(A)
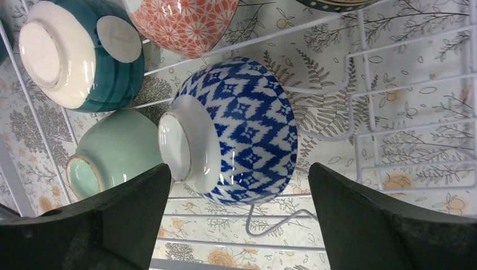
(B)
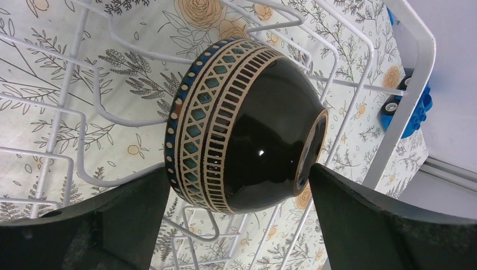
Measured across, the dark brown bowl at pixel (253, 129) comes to 8.5 centimetres.
